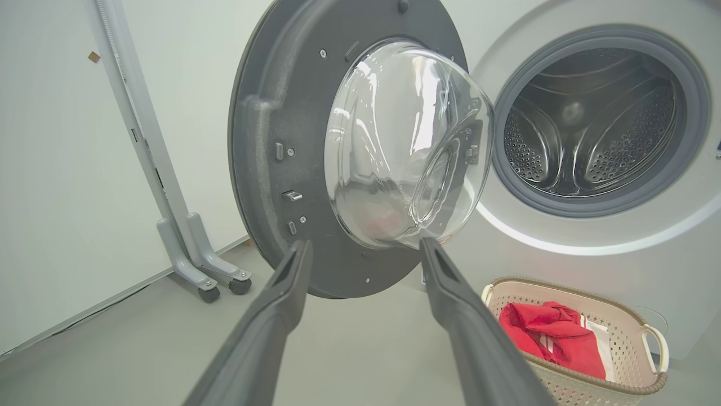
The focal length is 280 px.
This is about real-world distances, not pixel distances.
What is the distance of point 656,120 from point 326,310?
746 mm

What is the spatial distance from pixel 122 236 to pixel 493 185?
103.6cm

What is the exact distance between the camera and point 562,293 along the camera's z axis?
1.958ft

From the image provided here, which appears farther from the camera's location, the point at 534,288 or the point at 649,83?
the point at 534,288

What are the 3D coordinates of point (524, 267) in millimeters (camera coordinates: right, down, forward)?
(383, 124, 639)

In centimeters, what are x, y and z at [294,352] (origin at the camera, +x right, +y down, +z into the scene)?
(-13.9, 28.5, 56.1)

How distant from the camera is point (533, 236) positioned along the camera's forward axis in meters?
0.61

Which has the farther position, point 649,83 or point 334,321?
point 334,321

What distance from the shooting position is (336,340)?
591mm

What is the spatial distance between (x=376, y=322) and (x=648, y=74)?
0.69m

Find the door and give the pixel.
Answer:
[270,112]

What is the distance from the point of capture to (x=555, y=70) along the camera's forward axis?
0.51 m

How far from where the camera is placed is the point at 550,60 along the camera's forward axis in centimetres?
49.0

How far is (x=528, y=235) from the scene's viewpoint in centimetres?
61.6

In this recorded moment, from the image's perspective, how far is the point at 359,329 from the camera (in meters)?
0.62

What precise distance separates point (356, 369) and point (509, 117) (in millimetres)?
619

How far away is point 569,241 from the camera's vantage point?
57.6cm
